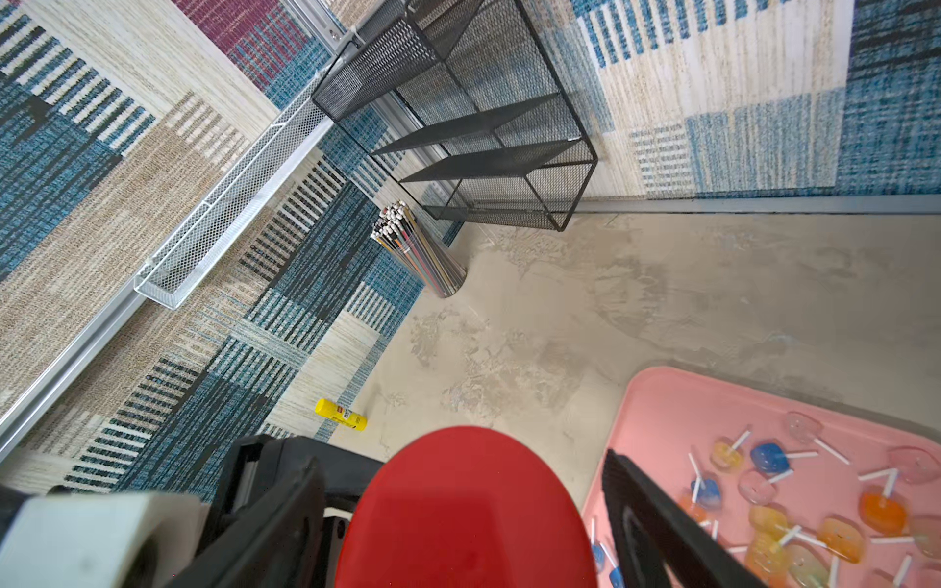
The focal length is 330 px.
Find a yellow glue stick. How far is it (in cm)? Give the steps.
Location: (339, 414)
Opposite edges: (316, 404), (366, 427)
Apparent span = sqrt((366 - 316)**2 + (427 - 404)**2) = 55 px
Real span ~ 9.8 cm
Depth = focal length * real span / apparent span = 330 * 9.8 / 55 = 58.8 cm
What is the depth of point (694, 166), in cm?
44.1
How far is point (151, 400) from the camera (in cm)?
55.1
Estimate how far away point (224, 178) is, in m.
0.531
